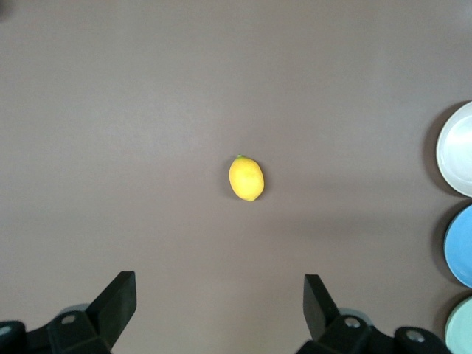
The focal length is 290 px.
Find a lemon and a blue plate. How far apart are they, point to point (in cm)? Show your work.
Lemon: at (246, 178), depth ≈ 53.9 cm
Blue plate: at (458, 243), depth ≈ 58.3 cm
Offset in the image plane ≈ 45.7 cm
Depth offset = 58.3 - 53.9 = 4.4 cm
Distance = √(offset in the image plane² + depth offset²) = √(45.7² + 4.4²) = 45.9 cm
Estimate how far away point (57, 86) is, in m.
0.58
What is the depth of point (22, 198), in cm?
61.0
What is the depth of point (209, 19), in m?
0.56
